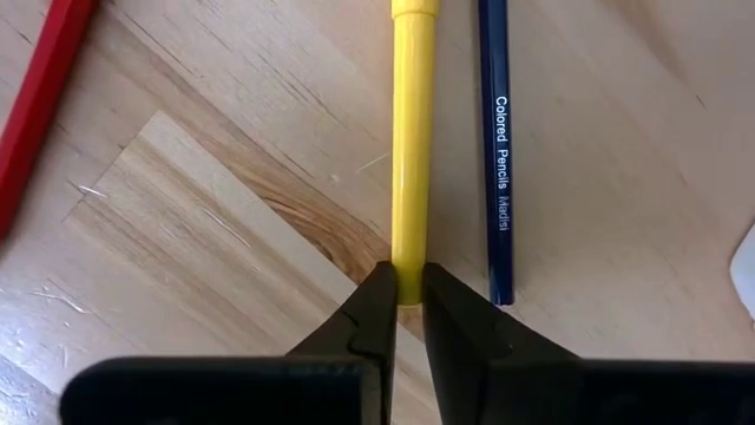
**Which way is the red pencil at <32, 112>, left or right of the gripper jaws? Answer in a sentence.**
The lateral correction needed for the red pencil at <32, 112> is to the left.

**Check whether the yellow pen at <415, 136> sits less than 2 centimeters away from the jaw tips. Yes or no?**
No

